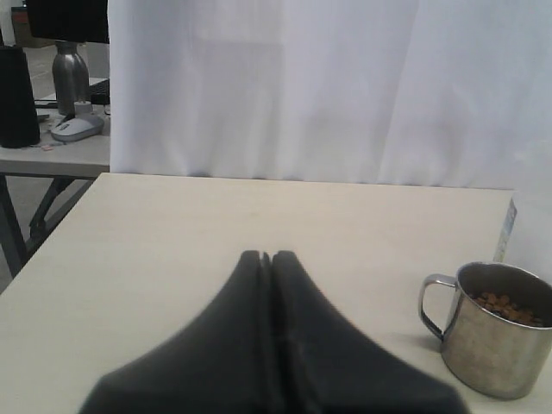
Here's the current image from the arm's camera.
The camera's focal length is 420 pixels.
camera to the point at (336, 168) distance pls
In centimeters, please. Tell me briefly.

Estimated at 68.4 cm.

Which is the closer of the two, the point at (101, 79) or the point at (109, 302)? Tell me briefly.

The point at (109, 302).

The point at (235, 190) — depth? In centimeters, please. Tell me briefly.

About 65.0 cm.

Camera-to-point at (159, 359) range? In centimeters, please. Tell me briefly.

Somewhere near 6.2 cm.

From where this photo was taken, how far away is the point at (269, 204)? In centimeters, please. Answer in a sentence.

That's 61.3 cm.

